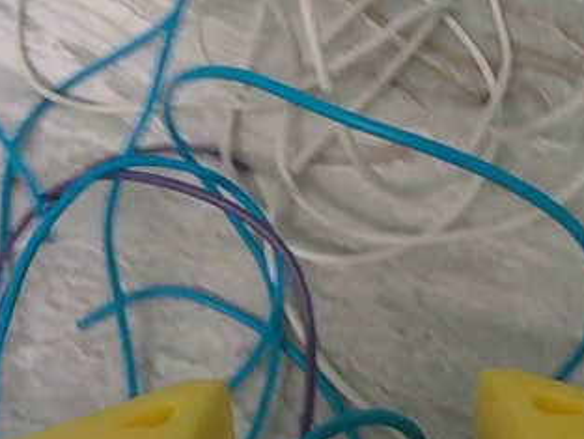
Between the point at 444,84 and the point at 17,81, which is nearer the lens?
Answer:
The point at 444,84.
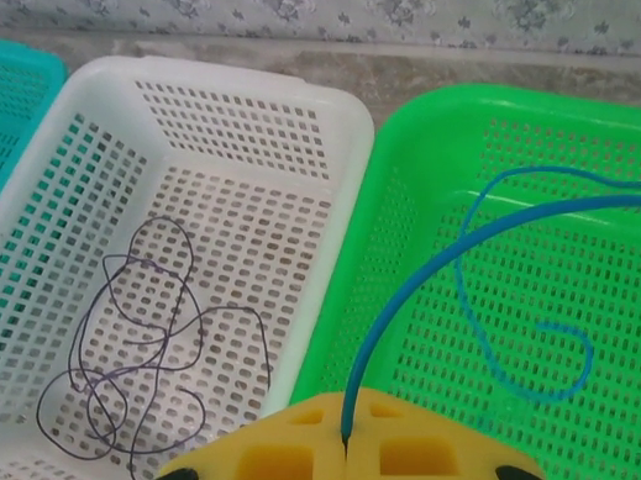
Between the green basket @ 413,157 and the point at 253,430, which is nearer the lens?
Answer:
The point at 253,430.
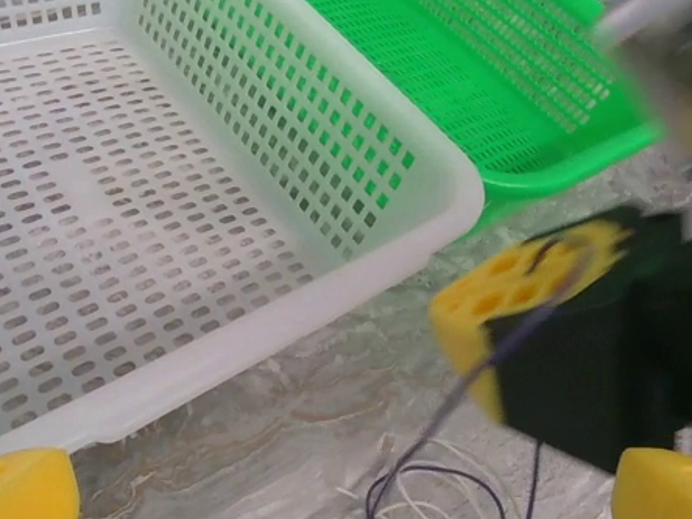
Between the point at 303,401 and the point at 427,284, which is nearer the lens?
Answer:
The point at 303,401.
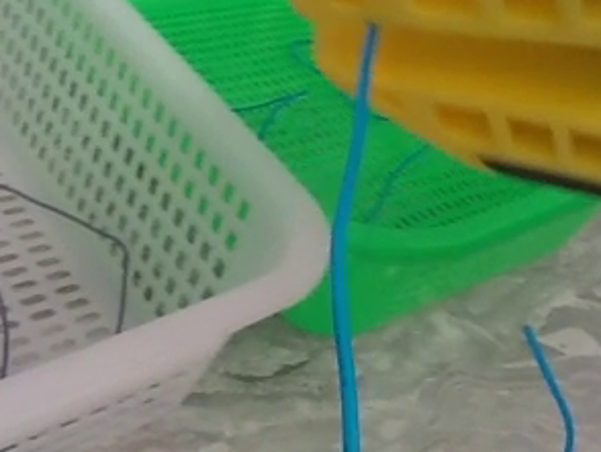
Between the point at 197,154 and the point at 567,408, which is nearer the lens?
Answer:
The point at 197,154.
